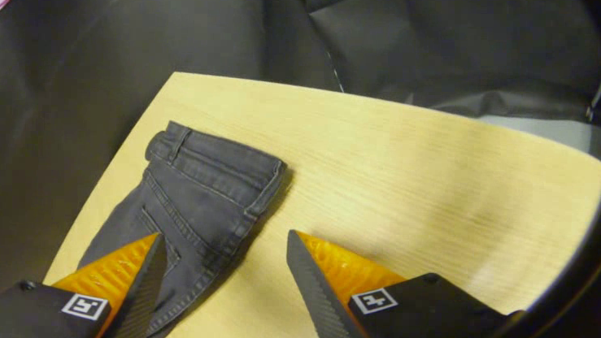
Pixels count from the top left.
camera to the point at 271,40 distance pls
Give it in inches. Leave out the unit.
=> 20.8
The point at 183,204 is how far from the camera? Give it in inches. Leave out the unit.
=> 8.7
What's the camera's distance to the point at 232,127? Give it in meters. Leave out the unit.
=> 0.264
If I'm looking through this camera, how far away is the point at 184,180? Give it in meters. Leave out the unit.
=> 0.232
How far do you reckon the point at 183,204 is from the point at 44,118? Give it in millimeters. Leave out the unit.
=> 338
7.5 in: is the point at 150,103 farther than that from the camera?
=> Yes.
